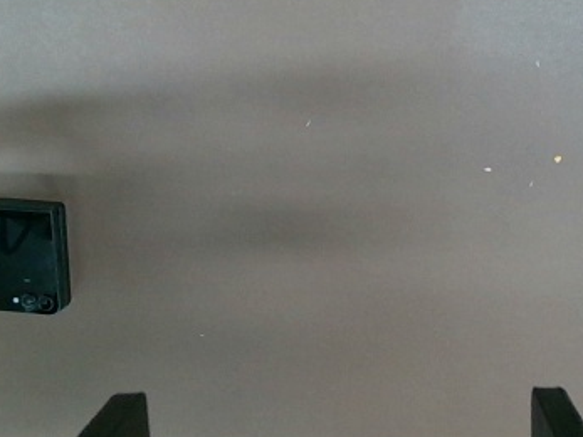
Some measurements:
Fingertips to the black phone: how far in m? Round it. The black phone is 0.40 m away.
